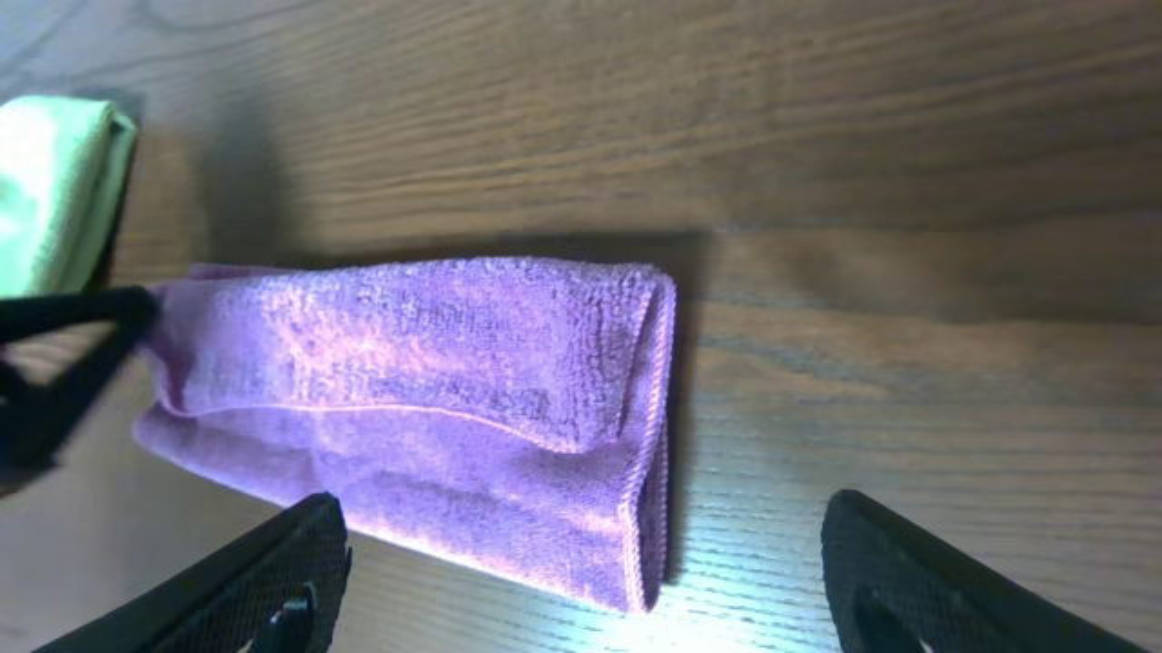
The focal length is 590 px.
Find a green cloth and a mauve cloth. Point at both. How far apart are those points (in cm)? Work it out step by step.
Green cloth: pixel (66, 135), depth ≈ 37.2 cm
Mauve cloth: pixel (438, 389), depth ≈ 22.5 cm
Offset across the image ≈ 30.9 cm
Depth offset = 37.2 - 22.5 = 14.7 cm
Straight-line distance = √(offset across the image² + depth offset²) = √(30.9² + 14.7²) = 34.2 cm
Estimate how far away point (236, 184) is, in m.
0.329
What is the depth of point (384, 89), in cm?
27.6
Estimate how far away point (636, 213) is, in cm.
20.9
